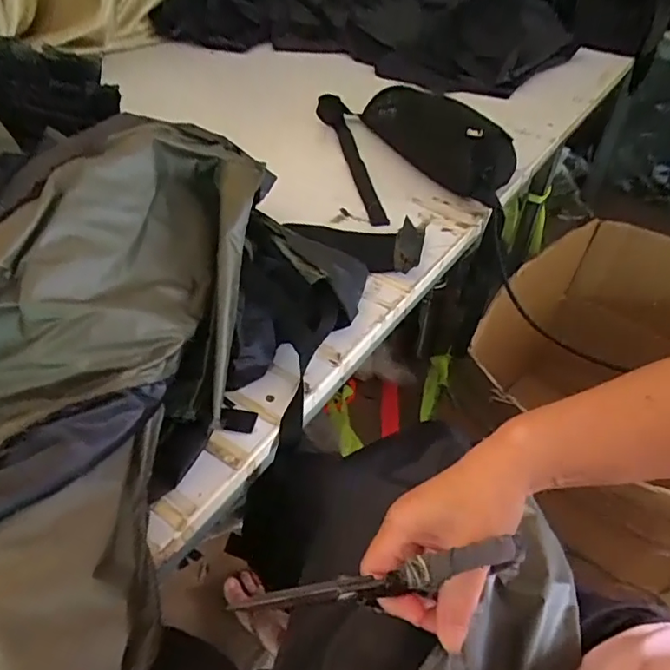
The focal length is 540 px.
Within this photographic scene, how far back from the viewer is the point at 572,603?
0.41 meters

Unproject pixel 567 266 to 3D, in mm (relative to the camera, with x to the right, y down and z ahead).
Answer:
(478, -142, 1114)

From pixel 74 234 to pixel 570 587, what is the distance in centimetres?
46.2

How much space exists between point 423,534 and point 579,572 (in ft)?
2.16

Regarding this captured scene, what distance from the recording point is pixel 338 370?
1.708ft

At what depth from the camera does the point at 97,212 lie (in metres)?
0.42

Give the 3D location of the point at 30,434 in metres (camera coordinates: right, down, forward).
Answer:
(-0.188, 0.061, 0.335)

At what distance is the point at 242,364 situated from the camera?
47.7 cm

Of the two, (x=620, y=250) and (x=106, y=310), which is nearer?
(x=106, y=310)

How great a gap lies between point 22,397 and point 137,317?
0.304ft

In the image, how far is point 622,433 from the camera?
353 mm

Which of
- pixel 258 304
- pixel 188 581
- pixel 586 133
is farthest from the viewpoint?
pixel 586 133

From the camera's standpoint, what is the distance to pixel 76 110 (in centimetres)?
59.0

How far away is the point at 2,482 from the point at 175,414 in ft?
0.47

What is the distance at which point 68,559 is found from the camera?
30.7 cm

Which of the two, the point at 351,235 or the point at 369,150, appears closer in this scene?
the point at 351,235

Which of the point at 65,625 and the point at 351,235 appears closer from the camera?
the point at 65,625

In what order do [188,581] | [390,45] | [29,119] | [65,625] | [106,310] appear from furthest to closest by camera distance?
1. [390,45]
2. [188,581]
3. [29,119]
4. [106,310]
5. [65,625]

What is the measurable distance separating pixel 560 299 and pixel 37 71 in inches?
41.05

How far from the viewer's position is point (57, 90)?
58.2 centimetres

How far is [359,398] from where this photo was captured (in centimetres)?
125.4

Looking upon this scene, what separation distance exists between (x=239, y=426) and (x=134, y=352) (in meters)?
0.12

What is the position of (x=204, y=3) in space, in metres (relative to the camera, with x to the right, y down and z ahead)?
(-0.275, -0.699, 1.138)
